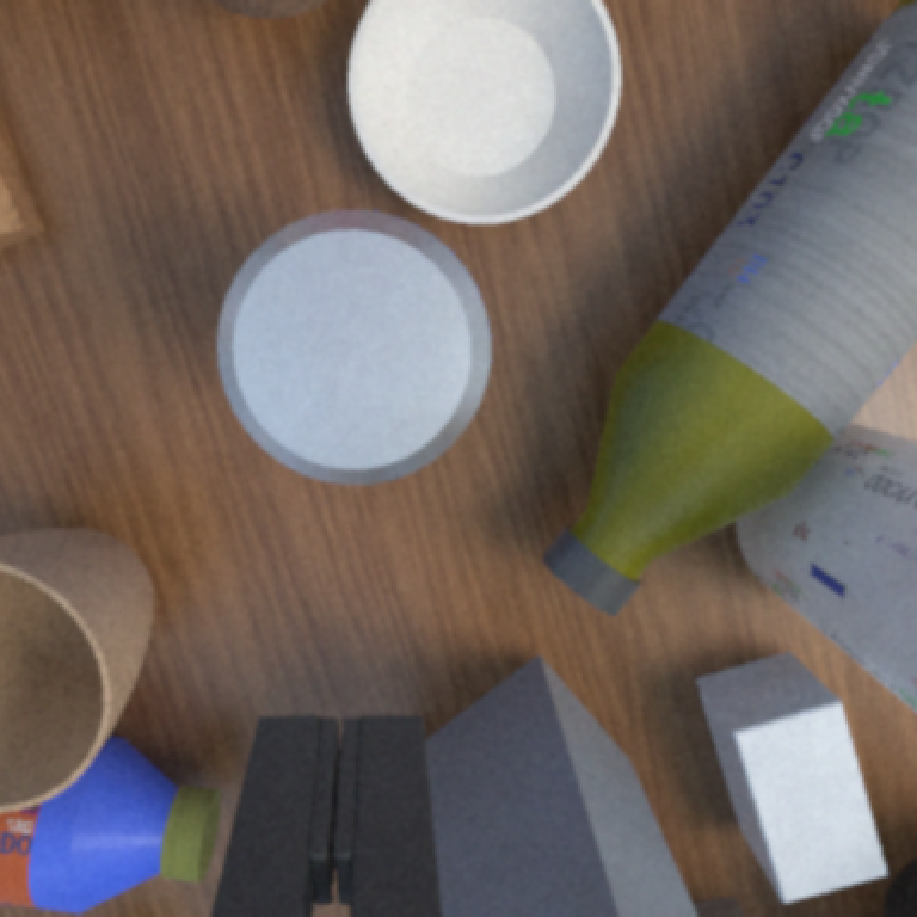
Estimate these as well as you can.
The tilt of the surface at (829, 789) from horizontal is 0°.
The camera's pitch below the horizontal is 79°.
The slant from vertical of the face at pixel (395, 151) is 39°.
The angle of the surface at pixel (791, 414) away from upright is 79°.
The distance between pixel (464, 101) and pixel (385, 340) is 150 millimetres.
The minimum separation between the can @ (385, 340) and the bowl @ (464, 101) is 13 millimetres.
